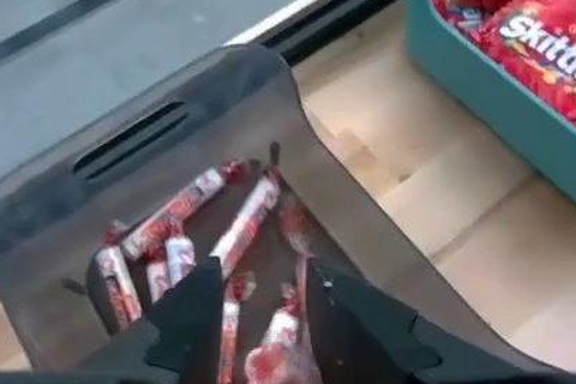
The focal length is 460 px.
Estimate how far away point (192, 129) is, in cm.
20.9
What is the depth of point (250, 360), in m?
0.201
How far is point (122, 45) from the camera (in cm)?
139.6
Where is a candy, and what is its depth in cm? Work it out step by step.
Location: (146, 236)
Edges: (126, 253), (237, 161)
Span in pixels = sqrt((237 - 126)**2 + (253 - 161)**2) = 144 px
True span ~ 7.8 cm
Distance from the camera = focal length * true span / span in pixels = 460 * 7.8 / 144 = 24.9 cm
